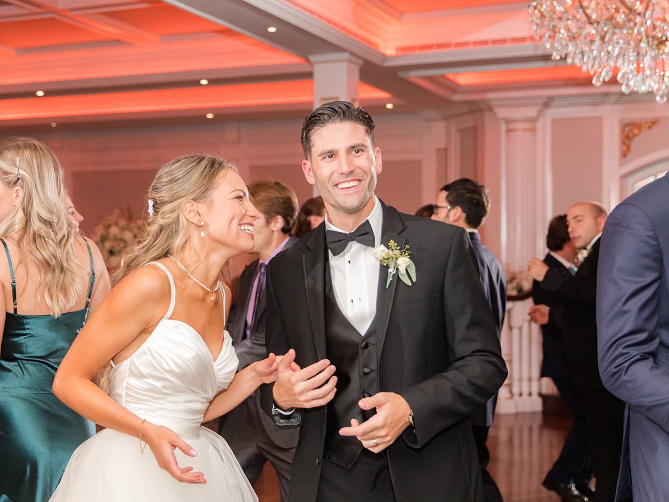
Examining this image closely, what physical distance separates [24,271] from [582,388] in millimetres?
3301

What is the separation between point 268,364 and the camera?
226cm

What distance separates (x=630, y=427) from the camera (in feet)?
7.55

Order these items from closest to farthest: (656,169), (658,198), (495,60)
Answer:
(658,198) → (495,60) → (656,169)

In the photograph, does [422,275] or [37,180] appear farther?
[37,180]

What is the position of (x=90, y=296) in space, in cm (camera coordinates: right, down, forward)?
(-85, 16, 300)

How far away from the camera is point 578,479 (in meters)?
5.72

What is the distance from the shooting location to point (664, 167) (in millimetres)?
10417

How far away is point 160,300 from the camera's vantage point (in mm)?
2233

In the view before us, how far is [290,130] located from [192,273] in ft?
32.3

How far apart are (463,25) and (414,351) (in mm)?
6858

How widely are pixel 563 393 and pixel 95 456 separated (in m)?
4.15

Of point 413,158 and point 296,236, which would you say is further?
point 413,158

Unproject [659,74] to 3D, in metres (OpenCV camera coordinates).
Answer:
(2.21, -1.20, 6.07)

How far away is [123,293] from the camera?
86.2 inches

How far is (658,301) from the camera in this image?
211 centimetres

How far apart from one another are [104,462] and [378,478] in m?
0.70

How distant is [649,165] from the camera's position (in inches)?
409

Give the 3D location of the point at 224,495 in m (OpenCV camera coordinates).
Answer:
(-0.29, 0.65, 2.29)

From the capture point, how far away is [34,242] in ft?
9.33

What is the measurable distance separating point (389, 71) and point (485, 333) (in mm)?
6787

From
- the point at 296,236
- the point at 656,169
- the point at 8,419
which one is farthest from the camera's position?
the point at 656,169
